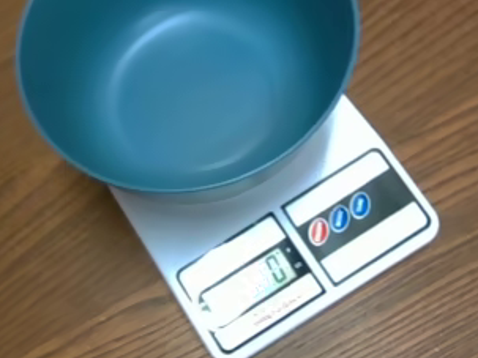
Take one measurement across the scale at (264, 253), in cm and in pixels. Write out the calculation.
Physical size ≈ 15.2 cm
Edges: (167, 281), (387, 147)
Size in the image = √((387 - 167)² + (281 - 147)²) = 258 px
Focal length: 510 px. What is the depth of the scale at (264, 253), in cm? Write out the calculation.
Distance = focal length × physical size / size in the image = 510 × 15.2 / 258 = 30.0 cm
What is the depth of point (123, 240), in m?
0.33
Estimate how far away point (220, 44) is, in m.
0.31
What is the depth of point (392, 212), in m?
0.29
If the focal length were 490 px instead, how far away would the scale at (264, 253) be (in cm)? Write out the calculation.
Distance = focal length × physical size / size in the image = 490 × 15.2 / 258 = 28.9 cm
